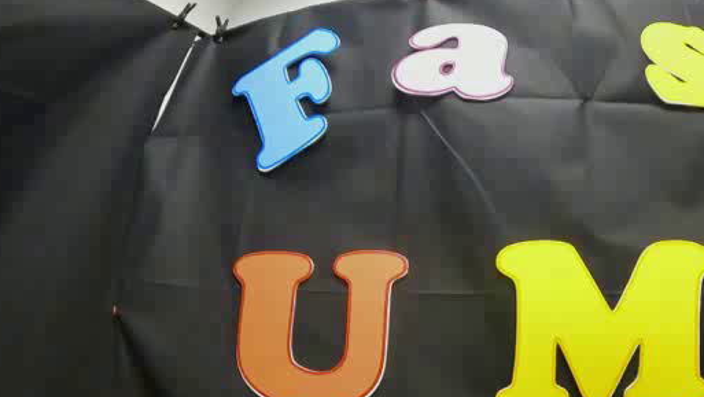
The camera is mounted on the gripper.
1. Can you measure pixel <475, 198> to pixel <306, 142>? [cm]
31.6
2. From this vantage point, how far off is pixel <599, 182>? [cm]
56.6
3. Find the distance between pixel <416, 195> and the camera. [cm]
65.3
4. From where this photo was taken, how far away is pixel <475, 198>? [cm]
61.6
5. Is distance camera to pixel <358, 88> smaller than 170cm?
Yes.
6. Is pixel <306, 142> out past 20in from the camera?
Yes.
